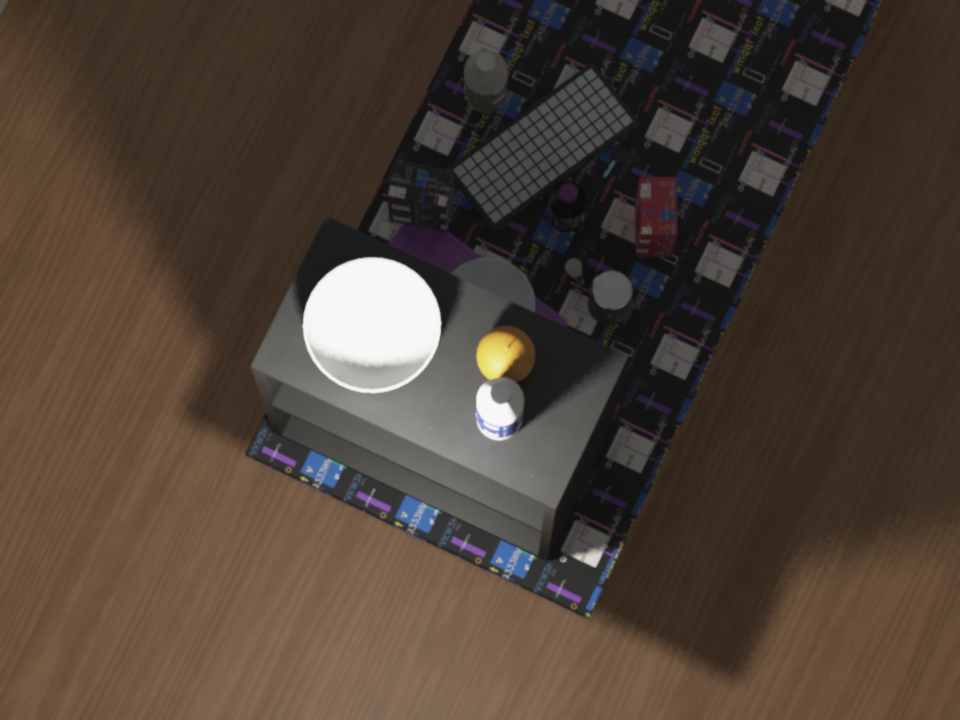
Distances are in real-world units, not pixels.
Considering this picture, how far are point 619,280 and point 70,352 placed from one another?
1328 mm

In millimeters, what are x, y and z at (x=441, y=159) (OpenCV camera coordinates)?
(-63, -326, 5619)

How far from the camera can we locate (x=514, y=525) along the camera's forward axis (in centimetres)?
549.0

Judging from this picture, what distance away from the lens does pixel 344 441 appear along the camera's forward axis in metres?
5.515

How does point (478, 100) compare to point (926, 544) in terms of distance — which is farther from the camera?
point (926, 544)

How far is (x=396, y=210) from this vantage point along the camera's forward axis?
5.512 meters

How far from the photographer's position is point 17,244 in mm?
6397

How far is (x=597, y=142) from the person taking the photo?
5.608 m

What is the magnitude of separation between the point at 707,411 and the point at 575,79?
36.93 inches

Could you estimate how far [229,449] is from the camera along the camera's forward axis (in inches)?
249.07

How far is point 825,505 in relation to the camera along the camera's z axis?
20.702 feet

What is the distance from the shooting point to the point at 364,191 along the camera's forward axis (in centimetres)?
641.8

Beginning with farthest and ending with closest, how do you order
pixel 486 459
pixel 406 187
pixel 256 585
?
1. pixel 256 585
2. pixel 406 187
3. pixel 486 459

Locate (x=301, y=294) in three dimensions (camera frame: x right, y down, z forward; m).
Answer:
(-0.258, -0.095, 4.991)

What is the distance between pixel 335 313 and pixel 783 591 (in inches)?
62.49

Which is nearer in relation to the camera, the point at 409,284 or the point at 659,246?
the point at 409,284

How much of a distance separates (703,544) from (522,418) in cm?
142.7

